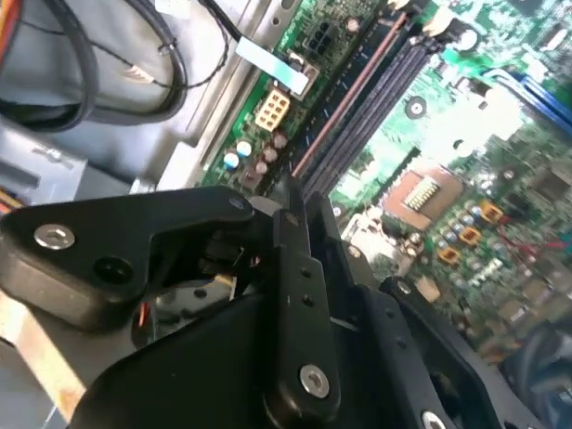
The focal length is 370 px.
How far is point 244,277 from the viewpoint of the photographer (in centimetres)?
10.9

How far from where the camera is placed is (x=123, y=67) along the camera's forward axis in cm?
19.7

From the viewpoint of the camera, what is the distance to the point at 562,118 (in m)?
0.20

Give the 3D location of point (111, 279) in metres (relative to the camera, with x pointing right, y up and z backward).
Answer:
(-0.032, -0.012, -0.068)

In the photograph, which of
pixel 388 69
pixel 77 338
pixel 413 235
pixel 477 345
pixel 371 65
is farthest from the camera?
pixel 477 345

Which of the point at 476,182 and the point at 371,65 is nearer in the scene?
the point at 371,65

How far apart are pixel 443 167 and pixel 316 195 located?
103 millimetres

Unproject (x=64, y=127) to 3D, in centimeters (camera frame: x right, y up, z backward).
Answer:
(-11.3, 4.4, -18.6)

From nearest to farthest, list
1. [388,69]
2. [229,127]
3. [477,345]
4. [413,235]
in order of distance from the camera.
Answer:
[388,69] < [229,127] < [413,235] < [477,345]

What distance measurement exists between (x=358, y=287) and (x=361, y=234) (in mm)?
137

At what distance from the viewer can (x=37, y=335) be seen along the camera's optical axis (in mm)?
64

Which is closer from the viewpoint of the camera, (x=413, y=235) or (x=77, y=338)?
(x=77, y=338)

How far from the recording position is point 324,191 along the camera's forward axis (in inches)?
8.47

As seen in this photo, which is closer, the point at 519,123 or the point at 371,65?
the point at 371,65

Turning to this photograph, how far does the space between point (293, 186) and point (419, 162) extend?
9.9cm

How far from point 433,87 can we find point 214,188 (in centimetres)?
14.1

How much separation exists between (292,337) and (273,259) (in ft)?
0.10

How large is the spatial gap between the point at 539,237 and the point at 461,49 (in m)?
0.14

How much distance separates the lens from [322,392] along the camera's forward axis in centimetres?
6.1

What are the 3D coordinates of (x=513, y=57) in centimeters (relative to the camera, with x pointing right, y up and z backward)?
(11.7, 8.1, -18.5)

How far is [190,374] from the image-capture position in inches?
2.43

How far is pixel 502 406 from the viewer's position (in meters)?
0.08

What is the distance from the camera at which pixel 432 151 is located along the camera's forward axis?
21.0cm
